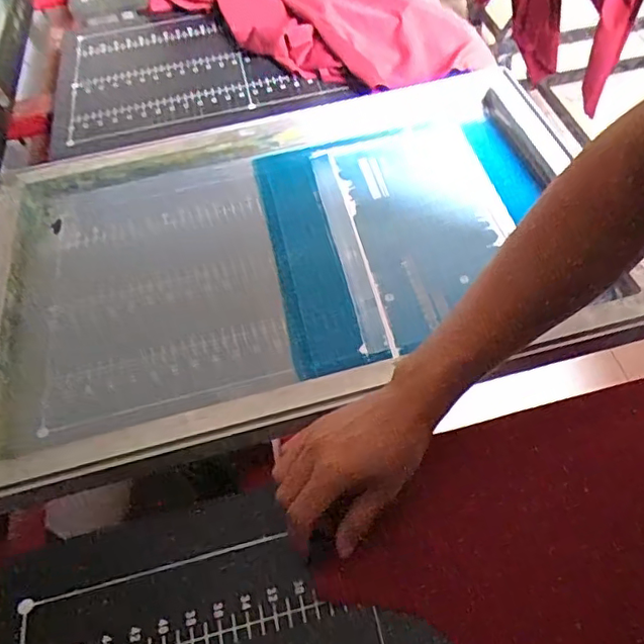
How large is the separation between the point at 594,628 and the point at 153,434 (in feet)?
1.24

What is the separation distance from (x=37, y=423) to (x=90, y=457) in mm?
90

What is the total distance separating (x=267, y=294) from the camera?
61.3cm

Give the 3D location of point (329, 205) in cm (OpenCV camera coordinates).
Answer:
(1.3, -13.7, 73.0)

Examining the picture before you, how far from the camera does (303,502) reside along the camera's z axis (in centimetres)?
40.3

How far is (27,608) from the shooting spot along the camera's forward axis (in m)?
0.44

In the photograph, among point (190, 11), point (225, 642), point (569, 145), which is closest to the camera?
point (225, 642)

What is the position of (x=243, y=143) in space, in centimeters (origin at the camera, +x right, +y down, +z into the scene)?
(-9.5, -22.5, 80.4)

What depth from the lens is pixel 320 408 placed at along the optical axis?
491 mm

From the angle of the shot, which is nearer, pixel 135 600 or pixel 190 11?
pixel 135 600

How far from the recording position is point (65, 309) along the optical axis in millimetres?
669

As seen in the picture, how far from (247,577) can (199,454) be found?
0.366ft

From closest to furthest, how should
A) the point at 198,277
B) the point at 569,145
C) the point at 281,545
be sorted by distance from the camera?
the point at 281,545 < the point at 198,277 < the point at 569,145

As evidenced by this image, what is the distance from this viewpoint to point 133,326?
2.112 feet

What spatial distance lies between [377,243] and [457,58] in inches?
15.90

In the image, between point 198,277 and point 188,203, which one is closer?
point 198,277

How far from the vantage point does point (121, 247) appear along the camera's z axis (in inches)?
28.87

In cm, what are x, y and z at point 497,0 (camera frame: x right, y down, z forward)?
(68.9, -121.9, 231.9)

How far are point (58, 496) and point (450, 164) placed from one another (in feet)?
1.98

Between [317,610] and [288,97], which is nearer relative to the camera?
[317,610]

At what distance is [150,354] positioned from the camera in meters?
0.60

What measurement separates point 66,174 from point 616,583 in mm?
769

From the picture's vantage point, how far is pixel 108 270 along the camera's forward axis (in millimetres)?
700
